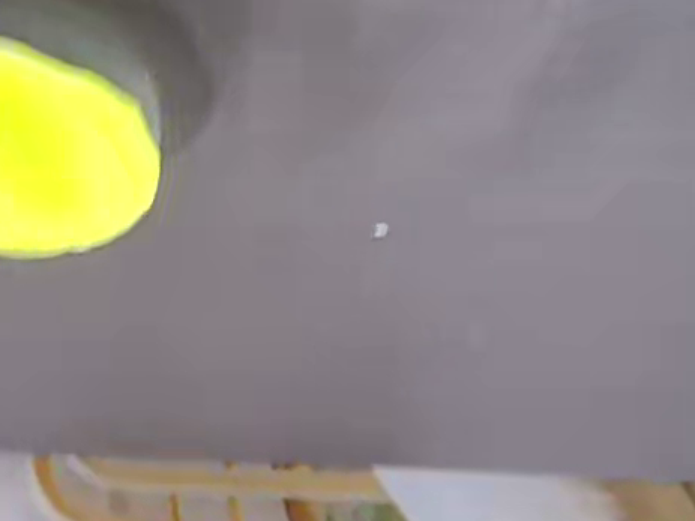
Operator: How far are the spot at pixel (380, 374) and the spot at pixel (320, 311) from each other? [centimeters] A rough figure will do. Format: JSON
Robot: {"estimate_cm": 8}
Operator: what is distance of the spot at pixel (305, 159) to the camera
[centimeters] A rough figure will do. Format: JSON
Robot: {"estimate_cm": 24}
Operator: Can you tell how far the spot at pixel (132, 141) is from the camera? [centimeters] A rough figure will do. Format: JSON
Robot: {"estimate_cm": 20}
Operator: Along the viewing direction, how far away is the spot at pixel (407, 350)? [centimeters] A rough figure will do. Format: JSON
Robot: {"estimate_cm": 37}
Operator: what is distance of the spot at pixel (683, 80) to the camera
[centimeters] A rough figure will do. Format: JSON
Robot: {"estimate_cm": 22}
